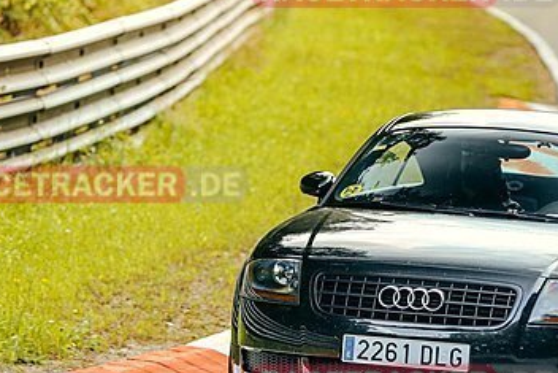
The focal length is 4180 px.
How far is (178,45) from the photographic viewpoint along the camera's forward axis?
3912 cm

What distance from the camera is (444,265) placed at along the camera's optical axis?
18.0 metres

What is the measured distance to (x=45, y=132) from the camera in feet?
97.8

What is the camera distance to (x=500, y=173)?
2040 cm

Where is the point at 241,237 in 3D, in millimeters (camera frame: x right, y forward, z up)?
(-255, 28692, -348)

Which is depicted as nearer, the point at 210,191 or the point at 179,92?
the point at 210,191

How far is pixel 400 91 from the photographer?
158 ft

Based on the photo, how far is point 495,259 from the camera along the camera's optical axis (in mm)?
18071

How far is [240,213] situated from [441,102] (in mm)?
17341

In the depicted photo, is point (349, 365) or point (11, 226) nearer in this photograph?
point (349, 365)

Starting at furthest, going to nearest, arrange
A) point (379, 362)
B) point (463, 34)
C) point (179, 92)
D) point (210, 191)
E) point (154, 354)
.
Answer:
point (463, 34), point (179, 92), point (210, 191), point (154, 354), point (379, 362)

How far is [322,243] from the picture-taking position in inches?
729

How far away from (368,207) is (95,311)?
3.11 m

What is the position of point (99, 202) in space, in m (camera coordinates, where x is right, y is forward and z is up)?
(-1.26, 29.40, -0.11)

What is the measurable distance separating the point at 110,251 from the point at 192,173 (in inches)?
281

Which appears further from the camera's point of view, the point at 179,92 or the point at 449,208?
the point at 179,92

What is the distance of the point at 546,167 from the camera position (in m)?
21.6

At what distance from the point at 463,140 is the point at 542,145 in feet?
1.33

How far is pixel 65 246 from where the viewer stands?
1008 inches

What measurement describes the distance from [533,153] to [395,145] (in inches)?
27.4

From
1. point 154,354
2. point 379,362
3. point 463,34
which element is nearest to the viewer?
point 379,362

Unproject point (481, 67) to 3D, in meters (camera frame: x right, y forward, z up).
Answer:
(2.58, 53.37, 1.52)

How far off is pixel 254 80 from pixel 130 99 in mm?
12120
